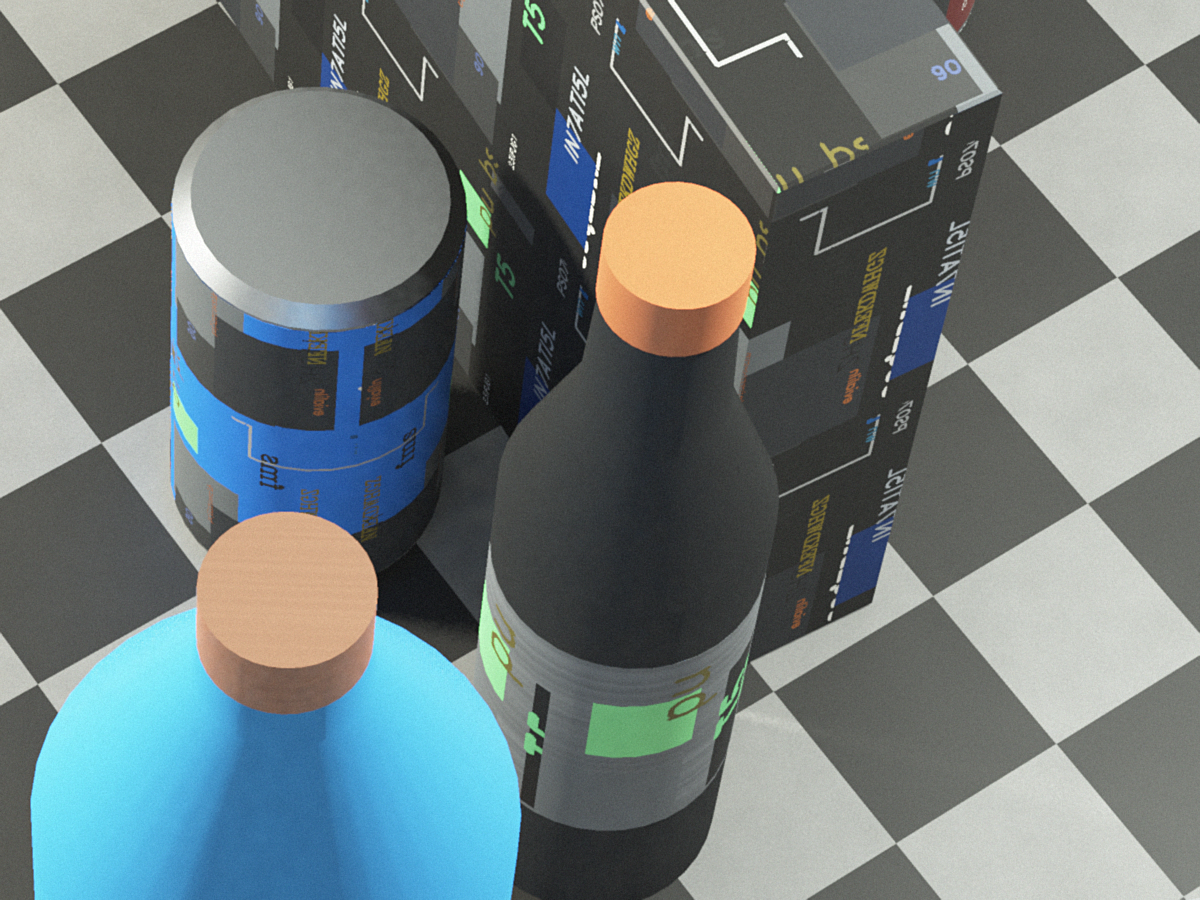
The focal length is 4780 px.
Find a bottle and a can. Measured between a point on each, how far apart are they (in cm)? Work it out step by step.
Bottle: at (631, 561), depth ≈ 98.8 cm
Can: at (314, 317), depth ≈ 105.1 cm
Difference in the image plane ≈ 8.7 cm
Depth difference = 105.1 - 98.8 = 6.3 cm
Straight-line distance = √(difference in the image plane² + depth difference²) = √(8.7² + 6.3²) = 10.7 cm
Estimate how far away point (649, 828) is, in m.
1.084
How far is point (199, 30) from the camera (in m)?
1.238
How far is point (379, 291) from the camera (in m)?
1.053
